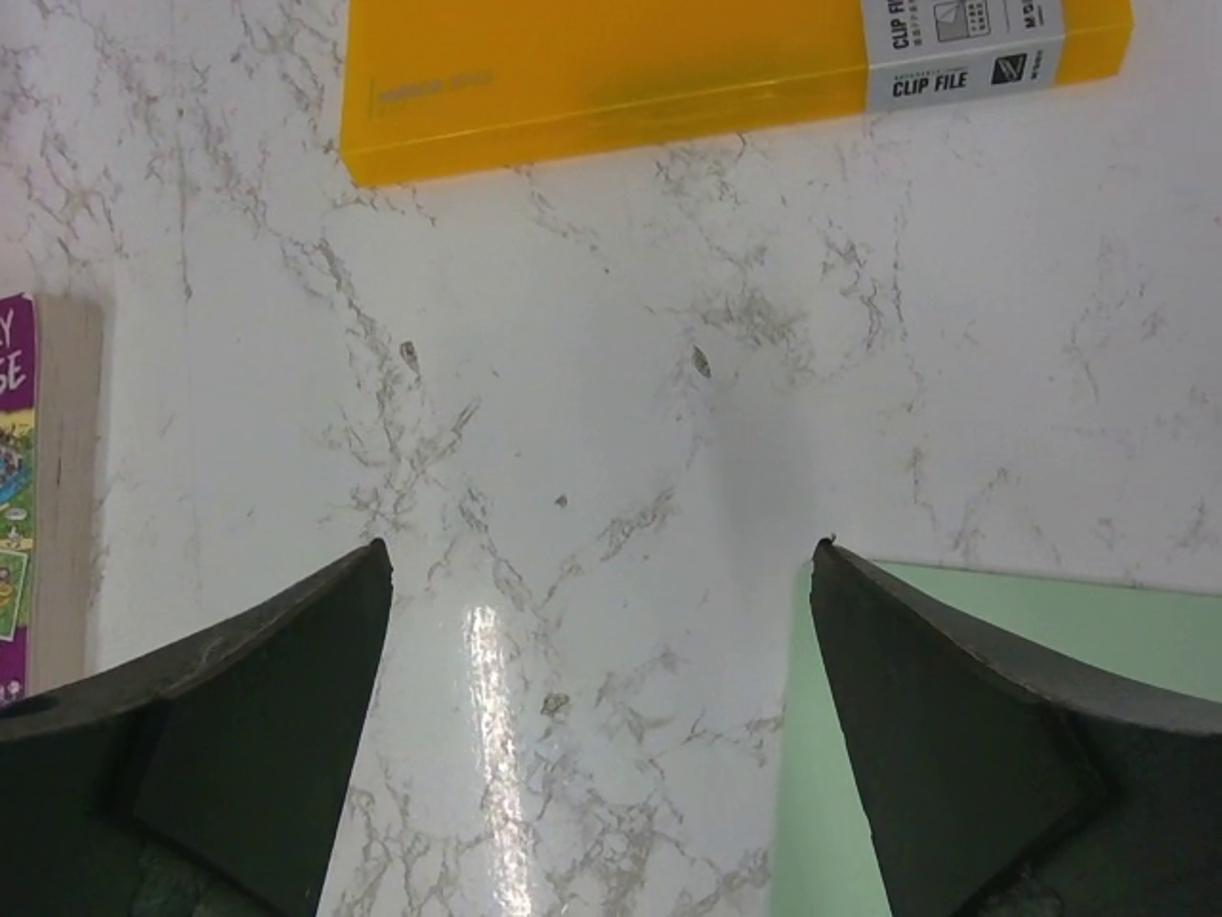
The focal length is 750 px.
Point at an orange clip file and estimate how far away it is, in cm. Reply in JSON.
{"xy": [707, 67], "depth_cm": 30.0}
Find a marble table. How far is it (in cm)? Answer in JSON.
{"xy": [629, 402], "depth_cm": 30.9}
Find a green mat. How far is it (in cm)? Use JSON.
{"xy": [825, 803], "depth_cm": 27.8}
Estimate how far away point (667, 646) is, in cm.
29.5
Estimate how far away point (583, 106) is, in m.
0.307
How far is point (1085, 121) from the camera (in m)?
0.288
